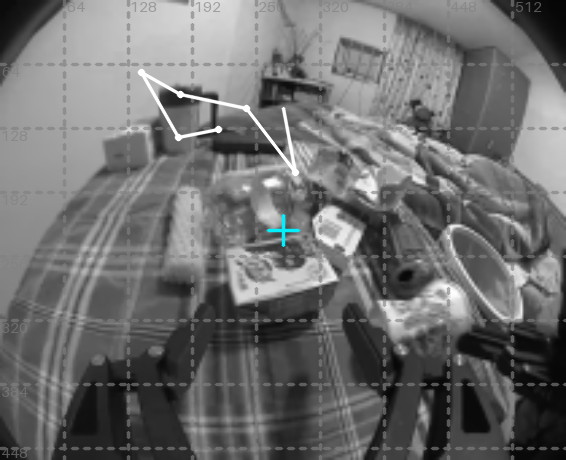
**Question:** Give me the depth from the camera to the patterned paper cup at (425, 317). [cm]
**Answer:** It's roughly 11.8 cm from the lens.

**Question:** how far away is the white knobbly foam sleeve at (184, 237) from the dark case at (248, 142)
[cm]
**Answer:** ~29.0 cm

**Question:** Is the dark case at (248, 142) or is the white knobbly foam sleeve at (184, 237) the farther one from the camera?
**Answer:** I think the dark case.

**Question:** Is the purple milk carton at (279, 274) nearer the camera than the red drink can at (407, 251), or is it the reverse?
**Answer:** The purple milk carton is in front.

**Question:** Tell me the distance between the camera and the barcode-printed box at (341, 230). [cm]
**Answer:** The barcode-printed box at (341, 230) sits about 22.2 cm away.

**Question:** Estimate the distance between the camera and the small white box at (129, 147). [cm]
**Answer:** It's roughly 27.4 cm from the lens.

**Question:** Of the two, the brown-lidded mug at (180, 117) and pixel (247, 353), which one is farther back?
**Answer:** Looks like the brown-lidded mug at (180, 117).

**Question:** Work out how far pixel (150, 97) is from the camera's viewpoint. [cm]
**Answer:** It's about 77.0 cm away.

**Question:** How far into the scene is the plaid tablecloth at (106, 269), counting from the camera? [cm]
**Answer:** Maybe 15.9 cm.

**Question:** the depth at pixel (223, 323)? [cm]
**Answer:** That's 15.2 cm.

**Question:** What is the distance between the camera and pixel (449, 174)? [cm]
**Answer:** The depth is 76.7 cm.

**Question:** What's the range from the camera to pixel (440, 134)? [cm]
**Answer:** Pixel (440, 134) sits about 178.4 cm away.

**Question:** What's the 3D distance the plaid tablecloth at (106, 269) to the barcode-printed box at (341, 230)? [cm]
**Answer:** About 24.3 cm apart.

